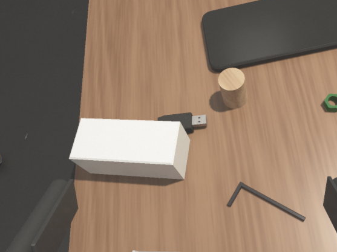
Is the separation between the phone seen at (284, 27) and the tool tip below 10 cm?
no
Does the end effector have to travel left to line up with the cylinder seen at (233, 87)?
no
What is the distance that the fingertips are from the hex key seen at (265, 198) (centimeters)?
13.8 cm from the fingertips.
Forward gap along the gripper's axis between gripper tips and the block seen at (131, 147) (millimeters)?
About 118 mm, forward only.
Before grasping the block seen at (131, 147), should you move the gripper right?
no
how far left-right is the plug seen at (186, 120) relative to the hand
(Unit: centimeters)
About 1.2 cm to the left.
